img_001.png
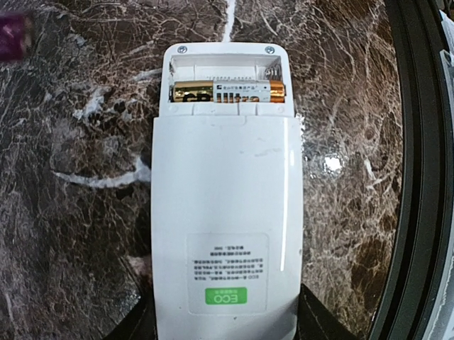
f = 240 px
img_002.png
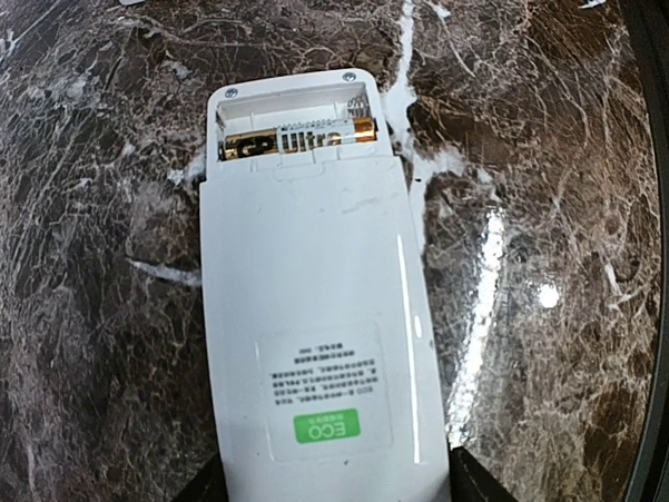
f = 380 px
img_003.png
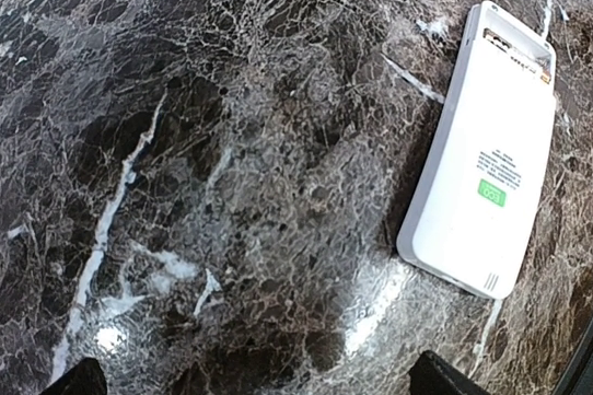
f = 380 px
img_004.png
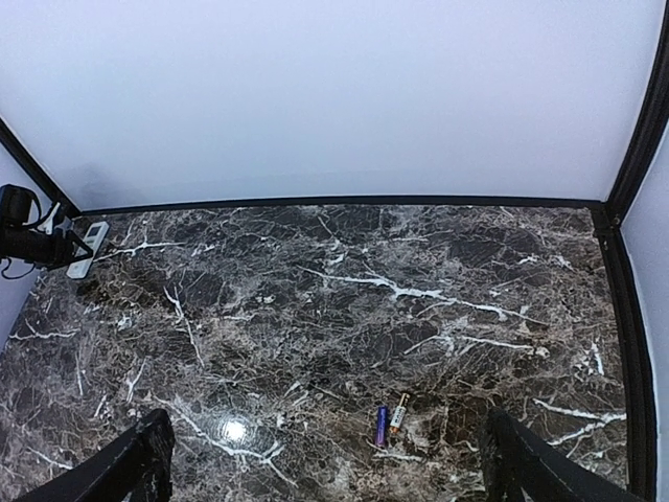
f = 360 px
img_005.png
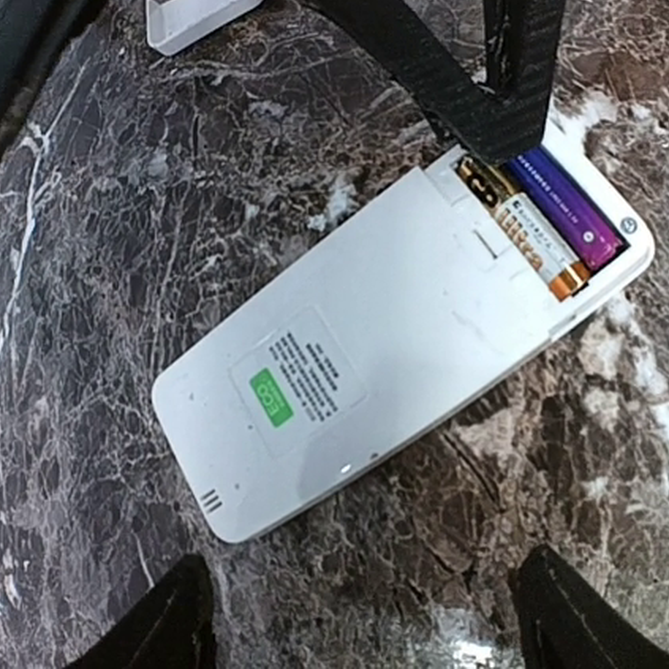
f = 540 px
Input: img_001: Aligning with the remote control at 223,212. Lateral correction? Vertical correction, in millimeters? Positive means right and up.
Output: [-2, +42]
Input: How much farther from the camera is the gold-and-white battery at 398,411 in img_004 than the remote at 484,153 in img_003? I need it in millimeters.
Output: 214
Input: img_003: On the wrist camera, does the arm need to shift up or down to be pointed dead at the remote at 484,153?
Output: up
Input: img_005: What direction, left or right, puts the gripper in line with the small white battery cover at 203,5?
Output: left
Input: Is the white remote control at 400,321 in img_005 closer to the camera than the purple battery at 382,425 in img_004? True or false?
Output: true
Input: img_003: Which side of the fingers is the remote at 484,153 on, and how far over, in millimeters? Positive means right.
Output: +90
